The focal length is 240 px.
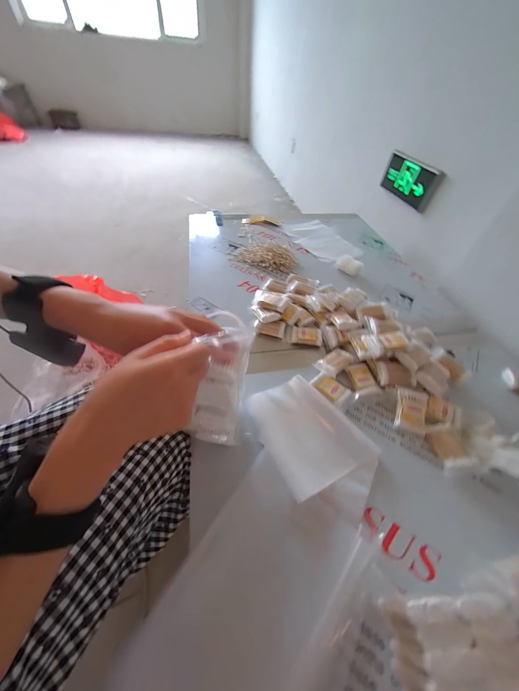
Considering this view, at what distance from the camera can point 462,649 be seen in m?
0.237

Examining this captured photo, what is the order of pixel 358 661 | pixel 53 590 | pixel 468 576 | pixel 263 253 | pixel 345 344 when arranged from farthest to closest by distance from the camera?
1. pixel 263 253
2. pixel 345 344
3. pixel 468 576
4. pixel 358 661
5. pixel 53 590

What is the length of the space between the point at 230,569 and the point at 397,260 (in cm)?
104.6

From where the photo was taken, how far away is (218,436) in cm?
38.5

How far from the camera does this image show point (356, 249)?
93.1cm

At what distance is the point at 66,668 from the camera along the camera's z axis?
252 mm

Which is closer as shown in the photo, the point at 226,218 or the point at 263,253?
the point at 263,253

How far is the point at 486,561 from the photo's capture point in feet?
1.109

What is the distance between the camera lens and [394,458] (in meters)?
0.424

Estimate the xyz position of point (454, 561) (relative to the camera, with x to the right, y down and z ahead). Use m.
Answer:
(0.279, 0.310, 0.338)

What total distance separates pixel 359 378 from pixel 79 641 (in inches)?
21.50

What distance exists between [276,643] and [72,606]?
237 millimetres

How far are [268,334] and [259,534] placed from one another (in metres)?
0.396

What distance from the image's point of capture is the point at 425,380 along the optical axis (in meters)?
0.498

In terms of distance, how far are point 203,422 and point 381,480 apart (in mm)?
315

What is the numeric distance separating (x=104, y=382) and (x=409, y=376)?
52.9 cm

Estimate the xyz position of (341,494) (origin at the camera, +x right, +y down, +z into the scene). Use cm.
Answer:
(13.2, 24.0, 38.0)

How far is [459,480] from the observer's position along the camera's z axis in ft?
1.326

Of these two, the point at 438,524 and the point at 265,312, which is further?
the point at 265,312

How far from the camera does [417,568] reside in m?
0.331

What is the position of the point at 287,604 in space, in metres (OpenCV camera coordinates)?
(0.037, 0.337, 0.306)

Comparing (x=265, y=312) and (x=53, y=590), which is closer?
(x=53, y=590)

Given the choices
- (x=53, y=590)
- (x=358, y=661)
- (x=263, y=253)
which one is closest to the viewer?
(x=53, y=590)
